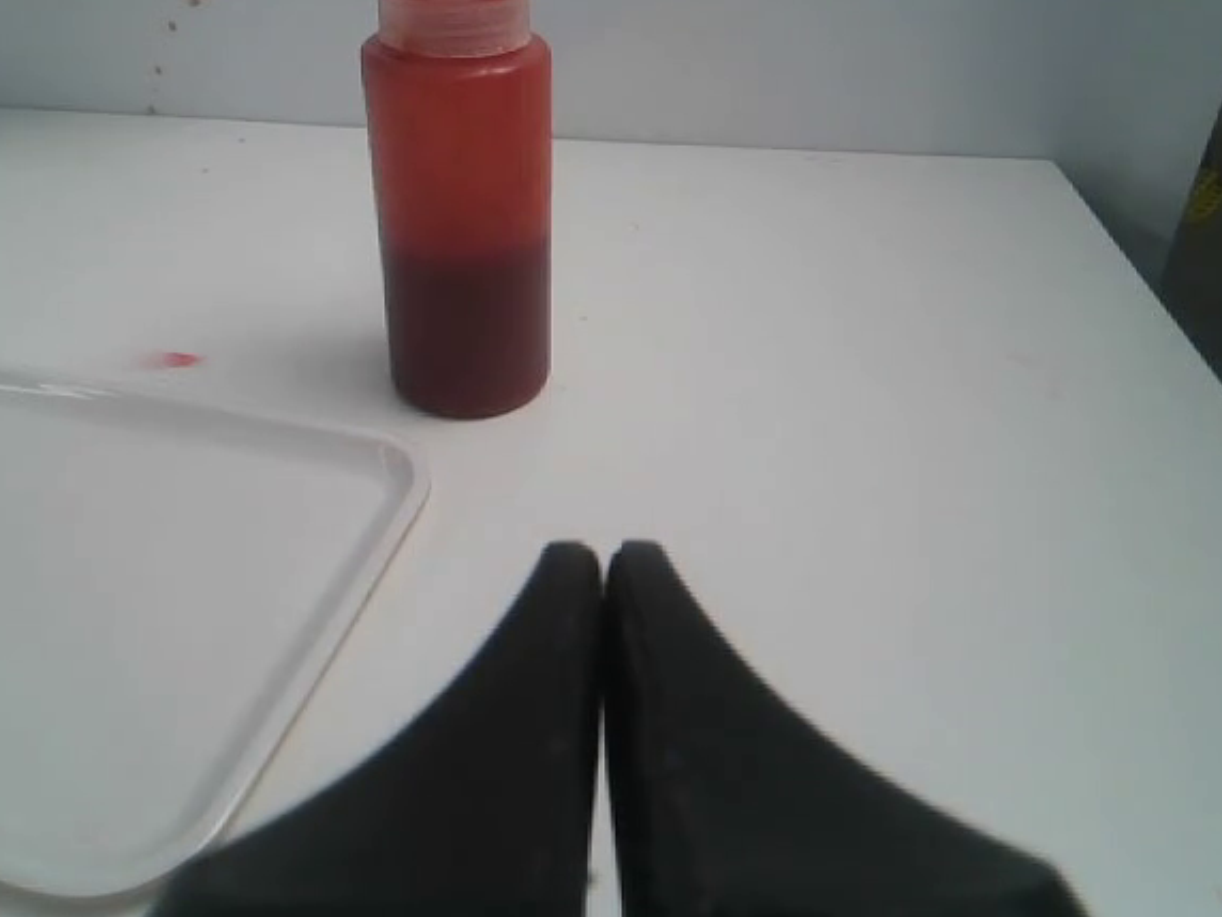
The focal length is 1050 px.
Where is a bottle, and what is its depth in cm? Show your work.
Position in the image: (451, 67)
Edge pixels: (372, 163), (550, 163)
Size in the image = 550 − 372 = 178 px
Physical size ≈ 6.8 cm
Distance from the camera = focal length × physical size ÷ size in the image = 1050 × 6.8 ÷ 178 = 40.1 cm
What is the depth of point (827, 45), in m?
0.673
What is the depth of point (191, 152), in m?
0.684
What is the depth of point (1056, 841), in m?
0.295
